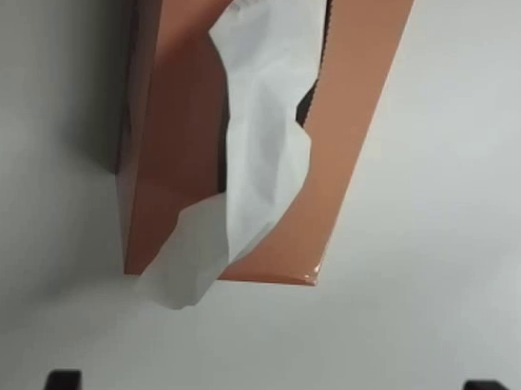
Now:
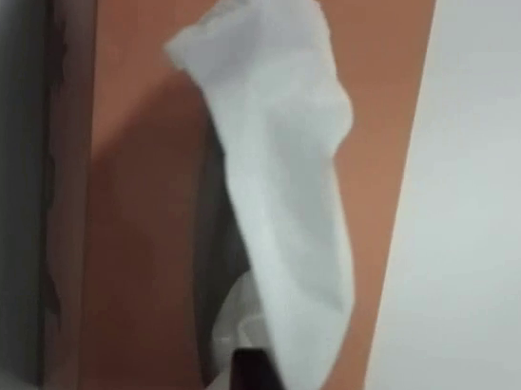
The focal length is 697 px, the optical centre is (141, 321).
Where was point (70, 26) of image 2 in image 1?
out of view
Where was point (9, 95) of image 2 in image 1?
out of view
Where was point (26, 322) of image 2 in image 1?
[111, 127]
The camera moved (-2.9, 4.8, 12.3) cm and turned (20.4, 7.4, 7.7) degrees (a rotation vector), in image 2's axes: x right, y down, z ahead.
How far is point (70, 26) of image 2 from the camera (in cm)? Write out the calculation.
Match in image 1: out of view, so can't triangulate
Estimated depth ≈ 24.6 cm
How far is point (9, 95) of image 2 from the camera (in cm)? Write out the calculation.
Match in image 1: out of view, so can't triangulate
Estimated depth ≈ 32.0 cm
